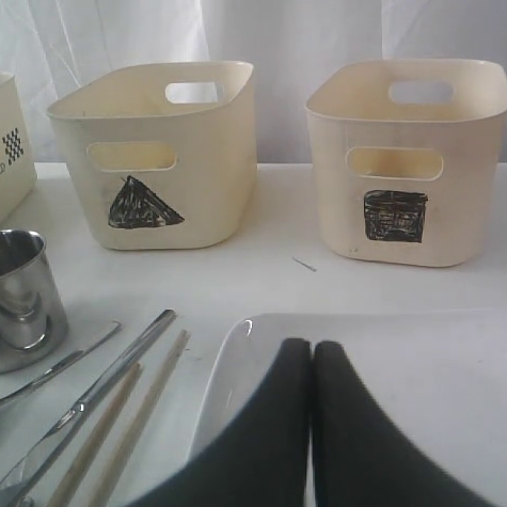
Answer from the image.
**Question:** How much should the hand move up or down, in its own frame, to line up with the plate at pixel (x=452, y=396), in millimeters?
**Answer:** down by 162 millimeters

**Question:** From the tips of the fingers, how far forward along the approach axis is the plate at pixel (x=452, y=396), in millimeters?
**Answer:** approx. 203 millimeters

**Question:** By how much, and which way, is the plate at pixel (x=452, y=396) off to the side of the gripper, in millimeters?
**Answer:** right by 101 millimeters

